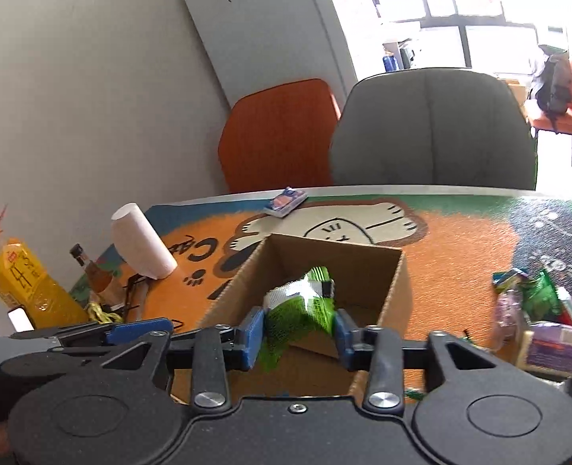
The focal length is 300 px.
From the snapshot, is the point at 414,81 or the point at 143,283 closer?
the point at 143,283

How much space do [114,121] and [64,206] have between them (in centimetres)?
29.6

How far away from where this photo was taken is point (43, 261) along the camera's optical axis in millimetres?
603

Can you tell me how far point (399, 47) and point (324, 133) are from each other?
110.2 centimetres

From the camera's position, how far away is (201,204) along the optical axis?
72.8cm

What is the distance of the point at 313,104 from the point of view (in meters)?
0.834

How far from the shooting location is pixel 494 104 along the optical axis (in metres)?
0.461

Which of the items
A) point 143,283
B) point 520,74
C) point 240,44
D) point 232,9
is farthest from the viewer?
point 520,74

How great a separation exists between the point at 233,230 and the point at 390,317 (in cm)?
40.3

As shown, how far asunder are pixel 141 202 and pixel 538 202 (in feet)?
3.323

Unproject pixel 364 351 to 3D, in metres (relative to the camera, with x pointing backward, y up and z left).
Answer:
(-0.089, -0.039, -0.026)

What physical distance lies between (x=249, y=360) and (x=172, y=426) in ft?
0.166

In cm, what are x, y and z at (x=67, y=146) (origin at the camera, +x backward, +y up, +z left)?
(-64.3, 24.6, 61.6)

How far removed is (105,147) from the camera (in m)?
0.747

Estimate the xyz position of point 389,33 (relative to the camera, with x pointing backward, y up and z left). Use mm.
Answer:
(-1418, 1211, -606)

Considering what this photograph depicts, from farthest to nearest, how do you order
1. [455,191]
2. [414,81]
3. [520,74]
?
[520,74]
[414,81]
[455,191]

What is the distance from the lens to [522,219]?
33.5 cm

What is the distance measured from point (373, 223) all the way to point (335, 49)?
64.5cm

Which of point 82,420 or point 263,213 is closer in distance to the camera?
point 82,420

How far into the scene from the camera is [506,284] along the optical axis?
0.252 meters

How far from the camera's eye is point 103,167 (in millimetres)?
751

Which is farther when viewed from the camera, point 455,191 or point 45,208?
point 45,208

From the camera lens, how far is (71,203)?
0.674 m
